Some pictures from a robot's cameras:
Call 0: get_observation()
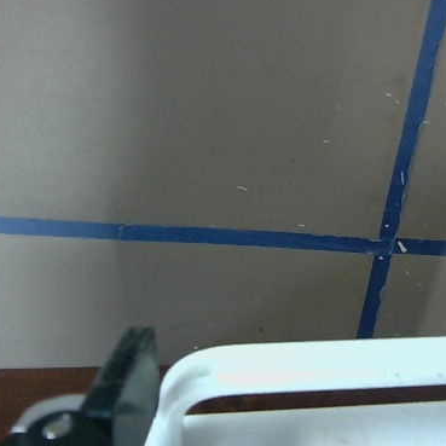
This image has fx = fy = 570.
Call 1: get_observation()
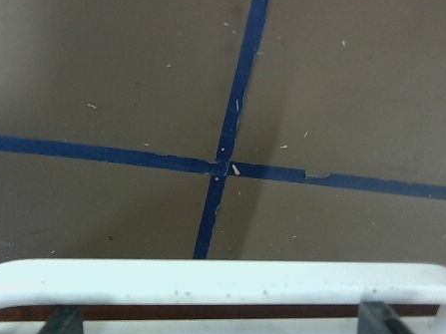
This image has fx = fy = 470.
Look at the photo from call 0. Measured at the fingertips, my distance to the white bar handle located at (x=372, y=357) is 2.0 cm.
